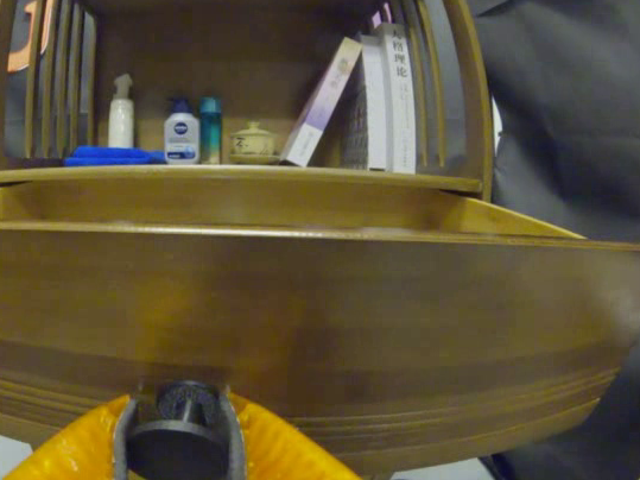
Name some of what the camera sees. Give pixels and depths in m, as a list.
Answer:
- wooden drawer [233, 314]: 0.127 m
- small lidded pot [252, 144]: 0.591 m
- white-and-blue bottle [182, 133]: 0.596 m
- white spray bottle [121, 113]: 0.562 m
- round dark knob [177, 442]: 0.092 m

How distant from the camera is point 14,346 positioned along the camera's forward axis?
0.375ft

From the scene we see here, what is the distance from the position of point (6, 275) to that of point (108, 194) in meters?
0.28

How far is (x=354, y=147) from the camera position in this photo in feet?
2.00

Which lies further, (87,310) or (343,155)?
(343,155)

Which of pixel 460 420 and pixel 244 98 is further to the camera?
pixel 244 98

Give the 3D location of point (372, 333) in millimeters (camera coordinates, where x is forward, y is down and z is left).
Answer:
(139, 39, -21)

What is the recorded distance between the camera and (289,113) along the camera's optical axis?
26.29 inches

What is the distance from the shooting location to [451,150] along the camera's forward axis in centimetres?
46.2

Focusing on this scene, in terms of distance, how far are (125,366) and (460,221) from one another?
34.2 centimetres

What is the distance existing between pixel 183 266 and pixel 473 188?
1.135ft

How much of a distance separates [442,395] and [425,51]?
491 millimetres

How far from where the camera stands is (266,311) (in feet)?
0.42

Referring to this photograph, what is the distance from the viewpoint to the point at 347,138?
649 mm

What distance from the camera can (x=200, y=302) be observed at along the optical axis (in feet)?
0.41

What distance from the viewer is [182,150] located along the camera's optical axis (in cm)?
60.5

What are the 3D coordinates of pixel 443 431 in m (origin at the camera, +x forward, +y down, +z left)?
(0.167, 0.108, -0.074)

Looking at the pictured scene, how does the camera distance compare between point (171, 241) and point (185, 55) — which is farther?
point (185, 55)
